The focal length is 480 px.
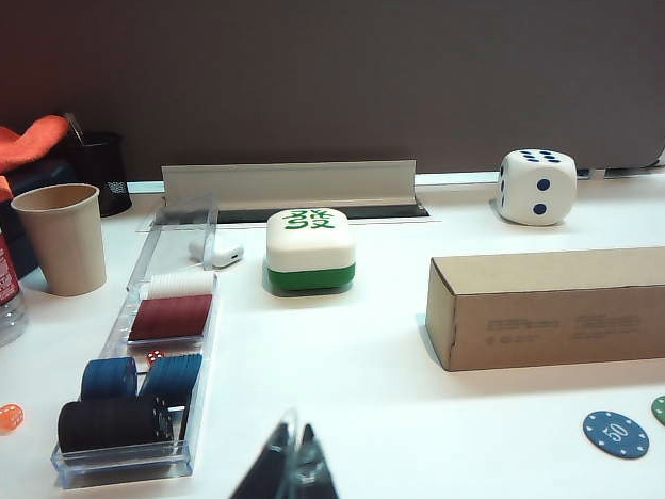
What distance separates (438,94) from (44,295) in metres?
0.561

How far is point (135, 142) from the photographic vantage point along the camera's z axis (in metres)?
0.705

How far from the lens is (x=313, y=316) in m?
0.441

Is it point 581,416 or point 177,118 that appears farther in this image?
point 177,118

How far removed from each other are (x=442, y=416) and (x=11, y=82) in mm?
688

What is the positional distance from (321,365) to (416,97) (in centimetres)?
46.9

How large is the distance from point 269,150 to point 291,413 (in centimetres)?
47.5

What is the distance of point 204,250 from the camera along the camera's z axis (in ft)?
1.743

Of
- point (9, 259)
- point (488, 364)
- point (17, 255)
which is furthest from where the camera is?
point (17, 255)

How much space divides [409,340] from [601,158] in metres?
0.566

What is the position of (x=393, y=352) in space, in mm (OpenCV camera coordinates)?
(50, 84, 392)

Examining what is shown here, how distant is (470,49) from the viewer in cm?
67.9

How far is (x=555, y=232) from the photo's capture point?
0.603 m

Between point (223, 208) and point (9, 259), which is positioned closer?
point (9, 259)

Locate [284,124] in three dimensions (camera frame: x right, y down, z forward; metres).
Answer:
(-0.071, -0.183, 0.708)

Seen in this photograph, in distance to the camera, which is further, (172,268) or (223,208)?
(223,208)

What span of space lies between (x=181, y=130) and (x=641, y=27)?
2.205ft

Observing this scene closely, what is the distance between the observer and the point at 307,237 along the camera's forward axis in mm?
457

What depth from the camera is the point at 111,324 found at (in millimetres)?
434

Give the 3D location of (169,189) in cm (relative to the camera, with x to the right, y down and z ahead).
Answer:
(-23.3, -8.7, 70.0)

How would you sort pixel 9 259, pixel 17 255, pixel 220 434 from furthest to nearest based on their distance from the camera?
pixel 17 255 → pixel 9 259 → pixel 220 434

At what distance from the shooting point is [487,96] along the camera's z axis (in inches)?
28.04

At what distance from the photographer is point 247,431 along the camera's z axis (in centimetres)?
31.9
